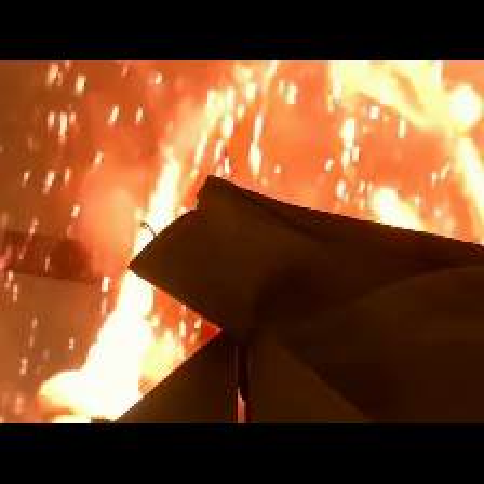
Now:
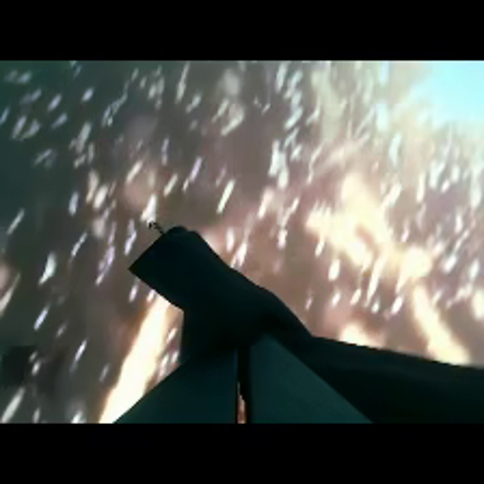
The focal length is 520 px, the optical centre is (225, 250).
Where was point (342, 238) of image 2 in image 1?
[378, 88]
